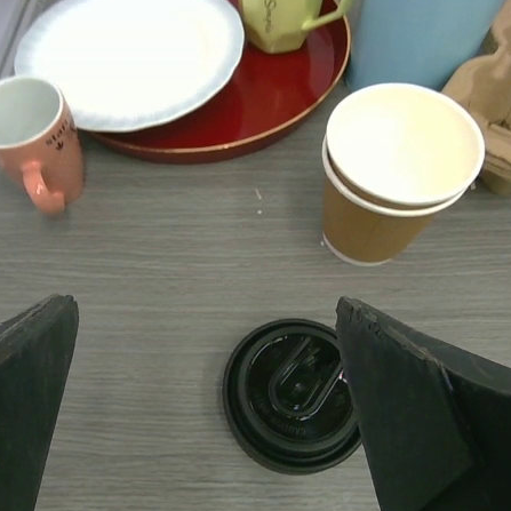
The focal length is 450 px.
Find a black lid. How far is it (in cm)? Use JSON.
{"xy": [289, 414], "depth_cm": 24.7}
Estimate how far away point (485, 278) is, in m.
0.322
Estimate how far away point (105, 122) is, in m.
0.361
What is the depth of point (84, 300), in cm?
33.2
